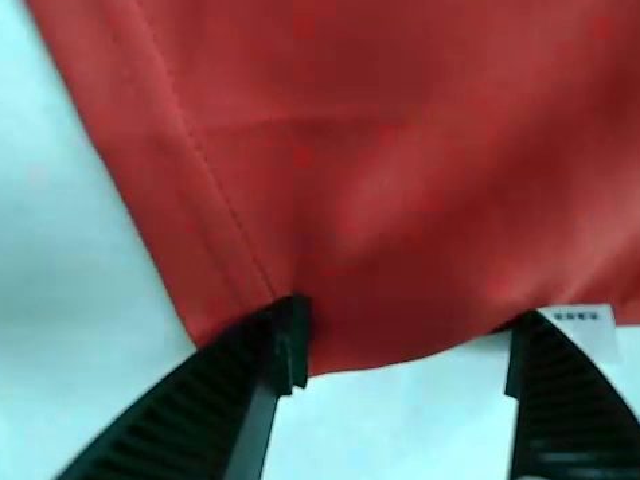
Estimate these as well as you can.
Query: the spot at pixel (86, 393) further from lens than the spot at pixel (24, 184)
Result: Yes.
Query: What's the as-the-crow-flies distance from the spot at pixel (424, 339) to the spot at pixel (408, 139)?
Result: 42 mm.
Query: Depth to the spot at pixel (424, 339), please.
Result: 126 mm.
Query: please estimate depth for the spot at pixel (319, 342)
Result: 129 mm.
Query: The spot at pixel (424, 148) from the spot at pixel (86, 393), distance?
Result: 87 mm.
